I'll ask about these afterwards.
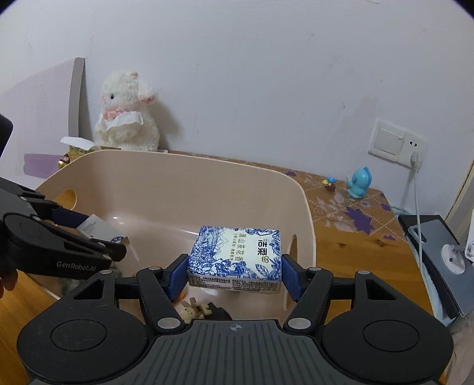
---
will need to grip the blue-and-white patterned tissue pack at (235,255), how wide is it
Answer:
My estimate is 5.6 cm.
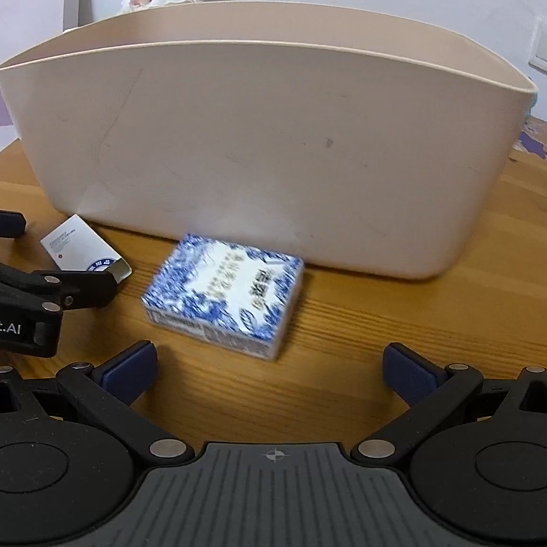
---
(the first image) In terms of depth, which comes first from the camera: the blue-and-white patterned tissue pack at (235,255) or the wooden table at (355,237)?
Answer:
The blue-and-white patterned tissue pack sits closer.
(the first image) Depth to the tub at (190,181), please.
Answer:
Its depth is about 27.3 cm.
